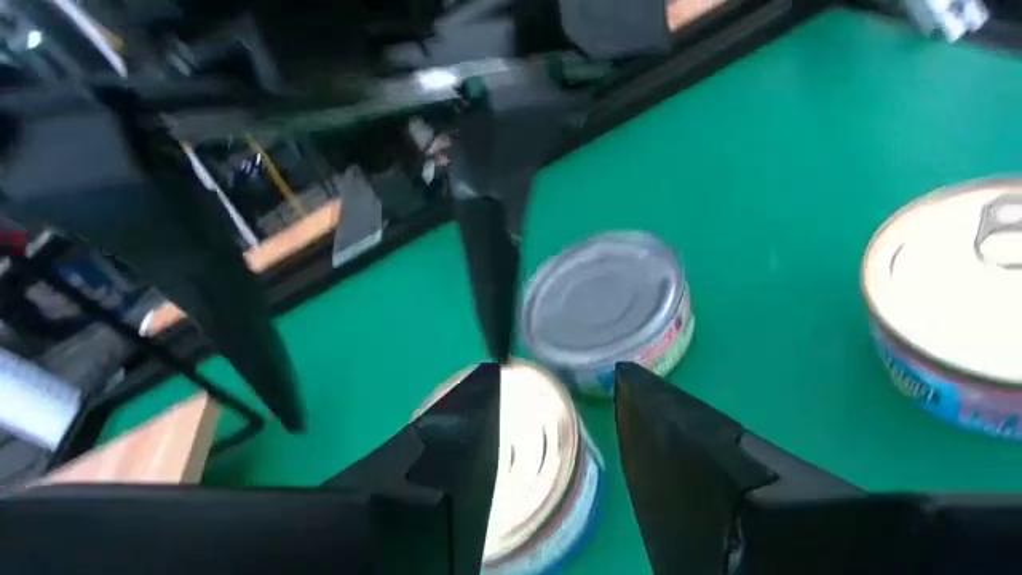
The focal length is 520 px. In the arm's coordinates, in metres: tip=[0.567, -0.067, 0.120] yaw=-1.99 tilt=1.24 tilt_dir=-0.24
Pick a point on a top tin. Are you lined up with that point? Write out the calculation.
Top tin: pixel (942, 262)
Going straight down, the gripper lands: below the image
Gap right in the image ≈ 0.110 m
Gap up in the image ≈ 0.068 m
Image right, in the arm's axes = (cos(yaw), sin(yaw)) = (cos(-1.99), sin(-1.99)) = (-0.407, -0.913)
Image up, in the arm's axes = (-sin(yaw), cos(yaw)) = (0.913, -0.407)
Move = gap right × image right + gap up × image up = 0.110 × (-0.407, -0.913) + 0.068 × (0.913, -0.407) = (0.017, -0.128) m
Goal = tip + move = (0.567, -0.067) + (0.017, -0.128) = (0.584, -0.195) m
Length of the move = √(0.017² + (-0.128)²) = 0.129 m
Lined up (within 0.02 m)? 0.129 ≥ 0.02, so no
